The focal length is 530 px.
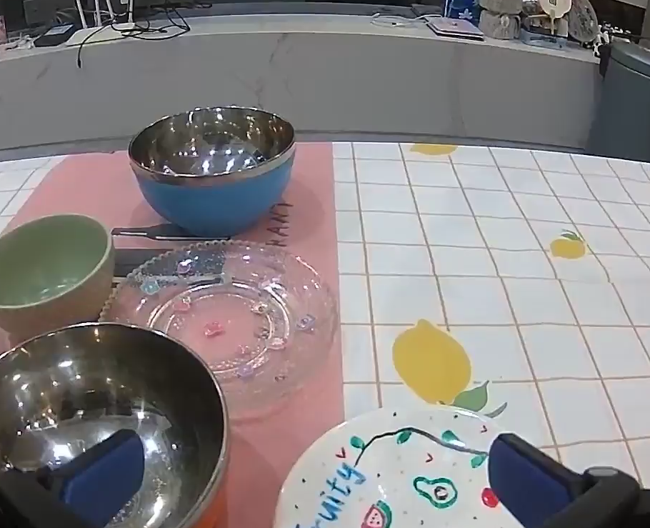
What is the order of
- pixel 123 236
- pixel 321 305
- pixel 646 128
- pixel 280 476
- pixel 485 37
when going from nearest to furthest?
pixel 280 476, pixel 321 305, pixel 123 236, pixel 646 128, pixel 485 37

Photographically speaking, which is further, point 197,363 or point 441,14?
point 441,14

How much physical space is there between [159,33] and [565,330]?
1.379m

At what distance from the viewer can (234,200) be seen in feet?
1.206

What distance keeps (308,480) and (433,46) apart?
1376mm

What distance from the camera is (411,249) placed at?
15.85 inches

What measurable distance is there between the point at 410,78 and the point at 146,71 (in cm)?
73.8

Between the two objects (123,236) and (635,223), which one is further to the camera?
(635,223)

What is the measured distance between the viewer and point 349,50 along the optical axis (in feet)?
4.536

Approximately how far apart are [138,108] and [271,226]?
1215 millimetres

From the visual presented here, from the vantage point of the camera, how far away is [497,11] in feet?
4.643

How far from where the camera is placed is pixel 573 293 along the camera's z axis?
36.9cm

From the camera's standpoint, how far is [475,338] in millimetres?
330

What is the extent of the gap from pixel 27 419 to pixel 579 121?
1.665 metres

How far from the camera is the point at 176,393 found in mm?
224

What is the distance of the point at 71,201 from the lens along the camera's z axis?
1.481ft

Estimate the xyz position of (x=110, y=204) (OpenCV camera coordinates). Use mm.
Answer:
(-189, -55, 446)

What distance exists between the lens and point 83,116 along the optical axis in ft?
4.725

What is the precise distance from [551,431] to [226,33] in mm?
1350

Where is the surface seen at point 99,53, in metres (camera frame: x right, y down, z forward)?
(-0.628, -0.603, 1.336)

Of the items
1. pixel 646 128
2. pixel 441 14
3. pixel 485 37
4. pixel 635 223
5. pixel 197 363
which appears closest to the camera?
pixel 197 363

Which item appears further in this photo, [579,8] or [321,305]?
[579,8]

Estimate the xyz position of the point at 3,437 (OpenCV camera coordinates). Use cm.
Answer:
(-14.5, 7.5, 20.0)
